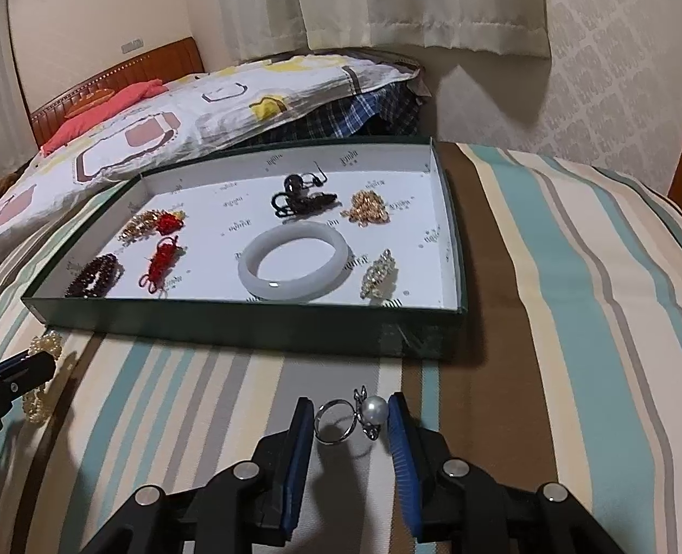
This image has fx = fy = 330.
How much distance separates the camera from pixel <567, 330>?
That's 14.7 centimetres.
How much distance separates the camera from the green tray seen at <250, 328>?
That's 14.9 centimetres.
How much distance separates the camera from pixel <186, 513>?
That's 5.4 centimetres.
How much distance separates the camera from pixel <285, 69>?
That's 82.8 centimetres.
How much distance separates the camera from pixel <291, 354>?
That's 15.9 centimetres.
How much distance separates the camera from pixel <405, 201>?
That's 25.7 centimetres.
